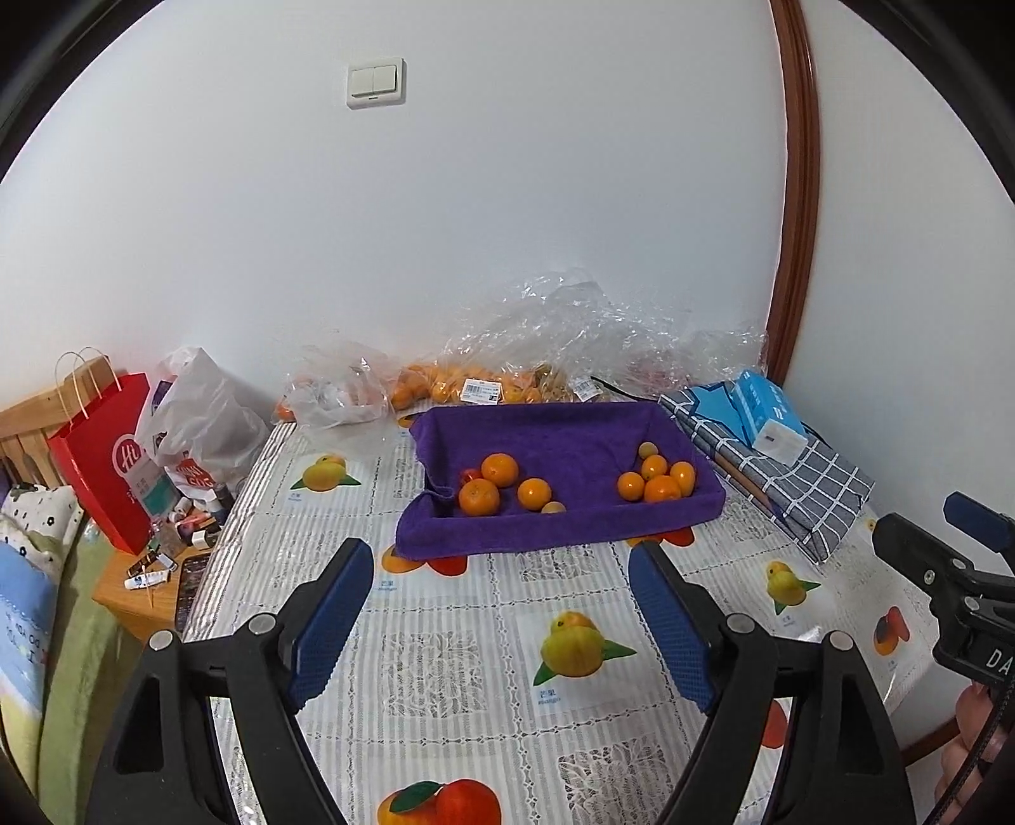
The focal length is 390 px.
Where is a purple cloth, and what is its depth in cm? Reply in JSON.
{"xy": [579, 448], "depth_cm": 49.9}
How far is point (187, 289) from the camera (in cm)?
49.5
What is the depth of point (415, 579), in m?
0.333
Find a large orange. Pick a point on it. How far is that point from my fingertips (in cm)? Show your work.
Where the fingertips would meet: pixel (500, 541), depth ≈ 13.1 cm
Large orange: pixel (477, 497), depth ≈ 38.2 cm
Ahead = object depth - fingertip depth = 38.2 - 13.1 = 25.1 cm
Right of the fingertips ≈ -2.3 cm
Down from the fingertips ≈ 2.1 cm
Distance = √(ahead² + right² + down²) = √(25.1² + (-2.3)² + 2.1²) = 25.3 cm
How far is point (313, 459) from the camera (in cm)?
46.4
